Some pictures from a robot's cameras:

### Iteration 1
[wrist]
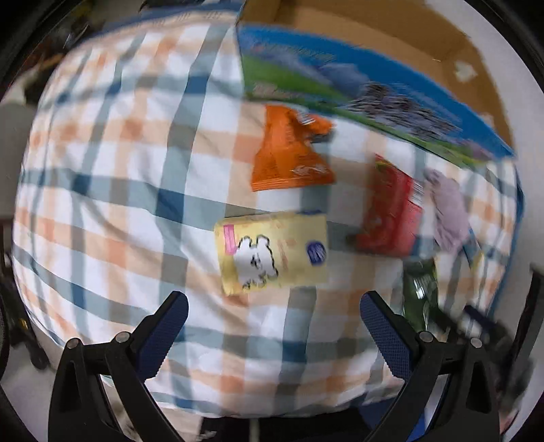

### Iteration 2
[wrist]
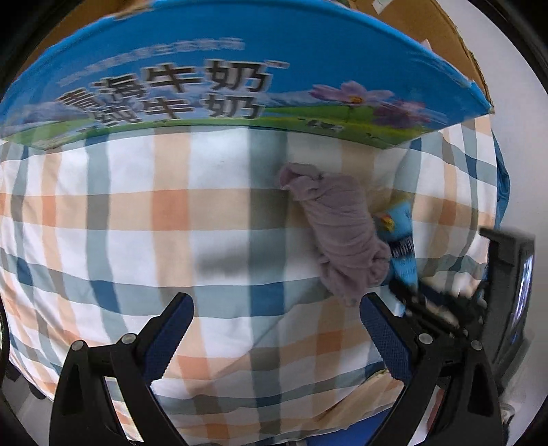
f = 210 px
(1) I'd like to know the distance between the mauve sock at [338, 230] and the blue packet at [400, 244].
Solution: 6.9 cm.
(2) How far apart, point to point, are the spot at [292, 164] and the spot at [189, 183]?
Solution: 7.4 cm.
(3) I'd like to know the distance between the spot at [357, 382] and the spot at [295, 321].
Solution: 16.0 cm.
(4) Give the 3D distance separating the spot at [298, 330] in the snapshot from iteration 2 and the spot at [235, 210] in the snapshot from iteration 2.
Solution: 11.9 cm.
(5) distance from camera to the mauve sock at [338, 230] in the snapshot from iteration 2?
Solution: 14.4 cm.
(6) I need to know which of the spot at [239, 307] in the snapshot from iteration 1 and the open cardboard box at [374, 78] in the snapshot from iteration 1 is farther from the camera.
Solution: The spot at [239, 307] in the snapshot from iteration 1.
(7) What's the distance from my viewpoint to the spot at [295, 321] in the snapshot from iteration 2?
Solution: 17.2 cm.
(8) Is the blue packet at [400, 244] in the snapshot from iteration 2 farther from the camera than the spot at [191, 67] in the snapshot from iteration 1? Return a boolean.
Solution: False
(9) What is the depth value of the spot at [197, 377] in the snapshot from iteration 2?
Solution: 16.0 cm.
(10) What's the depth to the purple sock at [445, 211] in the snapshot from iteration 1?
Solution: 24.1 cm.
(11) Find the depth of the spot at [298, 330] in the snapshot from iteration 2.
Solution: 17.5 cm.
